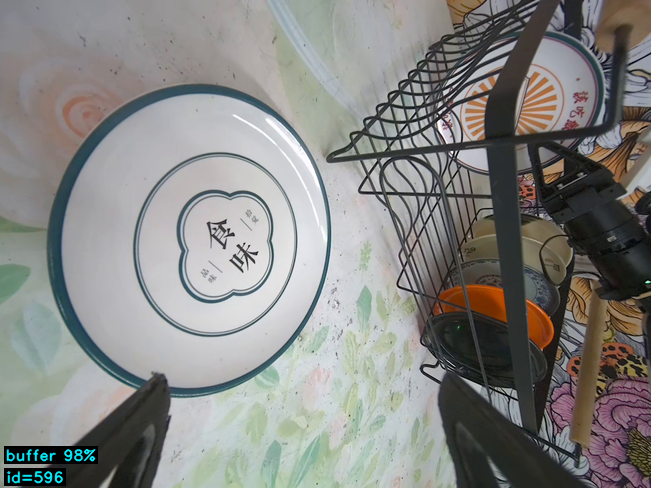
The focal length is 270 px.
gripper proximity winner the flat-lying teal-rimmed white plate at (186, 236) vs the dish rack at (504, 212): the flat-lying teal-rimmed white plate
